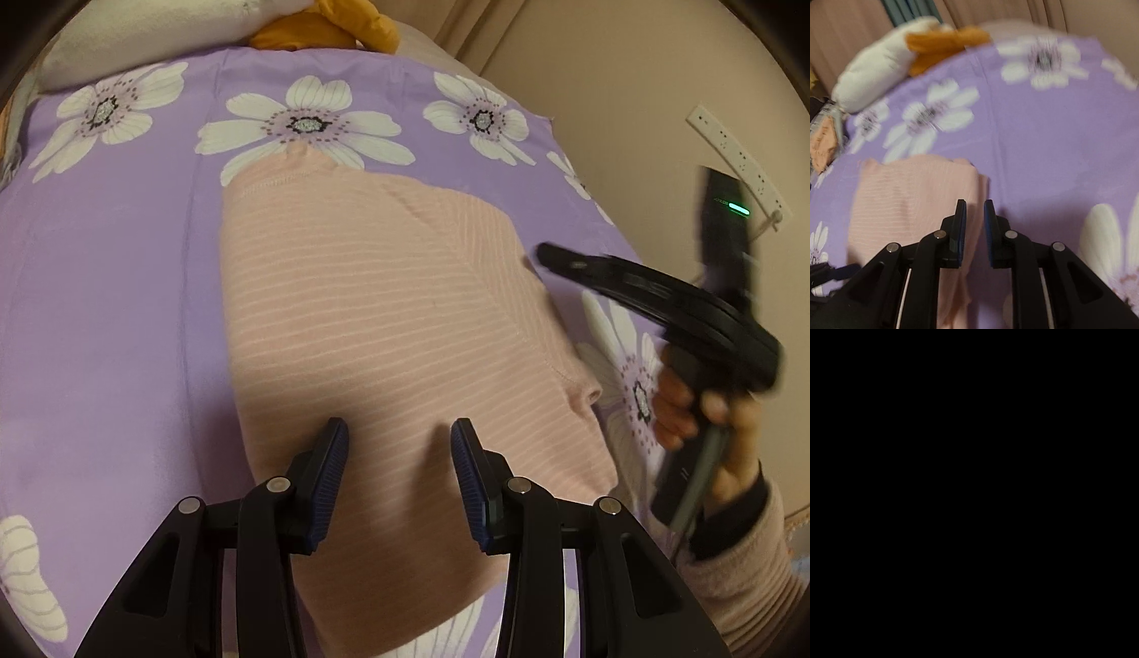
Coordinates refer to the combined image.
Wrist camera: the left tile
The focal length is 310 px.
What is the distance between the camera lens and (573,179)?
51.1 centimetres

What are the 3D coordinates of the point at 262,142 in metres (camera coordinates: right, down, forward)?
(-0.131, -0.191, 0.224)

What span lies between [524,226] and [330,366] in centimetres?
27.6

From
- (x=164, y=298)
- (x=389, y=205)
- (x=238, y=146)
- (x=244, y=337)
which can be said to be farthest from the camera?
(x=238, y=146)

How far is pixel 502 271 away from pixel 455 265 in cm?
3.8

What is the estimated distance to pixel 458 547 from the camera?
11.2 cm

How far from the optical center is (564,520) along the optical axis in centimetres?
6.6

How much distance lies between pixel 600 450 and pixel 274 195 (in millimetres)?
238

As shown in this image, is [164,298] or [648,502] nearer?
[164,298]

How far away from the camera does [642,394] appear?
0.25 m

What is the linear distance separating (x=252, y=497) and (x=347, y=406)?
55 millimetres

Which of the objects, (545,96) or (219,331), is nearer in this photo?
(219,331)

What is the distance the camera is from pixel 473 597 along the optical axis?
0.10m

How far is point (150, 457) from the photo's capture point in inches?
3.83

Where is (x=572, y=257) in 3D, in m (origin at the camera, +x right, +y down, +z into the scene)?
(0.108, -0.057, 0.172)

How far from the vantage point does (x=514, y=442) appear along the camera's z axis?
0.459ft

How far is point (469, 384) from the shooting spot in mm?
143
